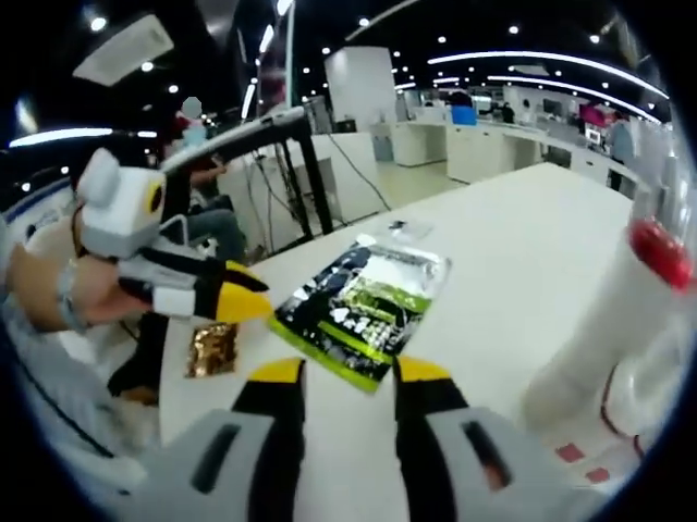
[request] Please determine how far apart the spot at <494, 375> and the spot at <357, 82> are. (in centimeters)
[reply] 415.3 centimeters
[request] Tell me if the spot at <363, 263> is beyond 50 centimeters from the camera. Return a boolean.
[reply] False
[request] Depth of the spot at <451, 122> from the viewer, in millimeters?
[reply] 2169 millimeters, roughly.
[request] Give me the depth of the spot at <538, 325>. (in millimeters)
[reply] Depth: 141 millimeters.
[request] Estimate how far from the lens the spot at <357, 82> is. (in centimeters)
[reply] Estimated at 296.0 centimeters.
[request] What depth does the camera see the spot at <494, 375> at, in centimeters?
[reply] 12.2 centimeters, roughly.
